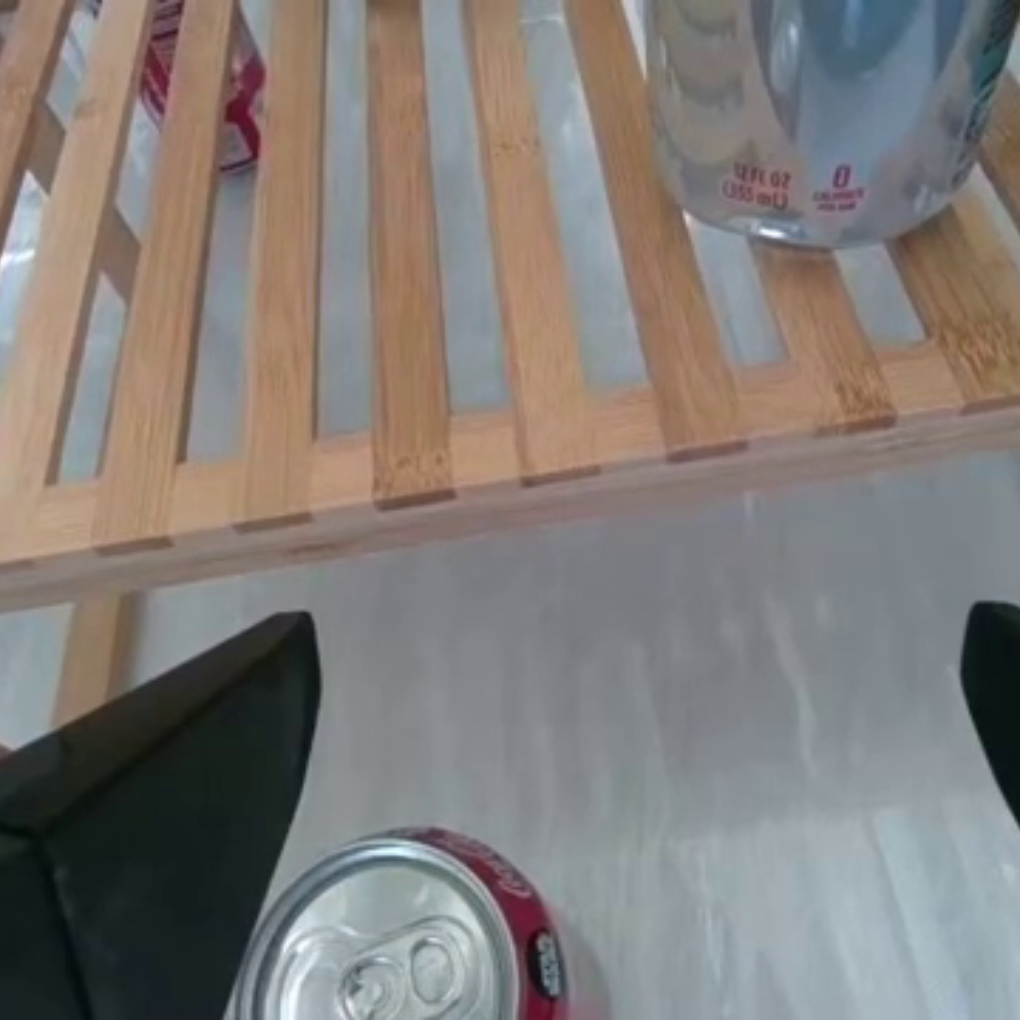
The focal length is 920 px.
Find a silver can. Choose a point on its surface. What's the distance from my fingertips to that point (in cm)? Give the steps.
Where the fingertips would meet: pixel (647, 663), depth ≈ 10.9 cm
Silver can: pixel (823, 97), depth ≈ 15.2 cm
Forward = object depth − fingertip depth = 15.2 − 10.9 = 4.3 cm
Right of the fingertips ≈ 3.3 cm
Down from the fingertips ≈ -8.6 cm
Total distance = √(forward² + right² + down²) = √(4.3² + 3.3² + (-8.6)²) = 10.2 cm
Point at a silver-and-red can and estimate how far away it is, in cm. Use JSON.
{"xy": [406, 936], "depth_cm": 17.1}
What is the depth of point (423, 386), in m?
0.181
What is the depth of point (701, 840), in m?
0.288
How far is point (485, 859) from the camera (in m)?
0.188
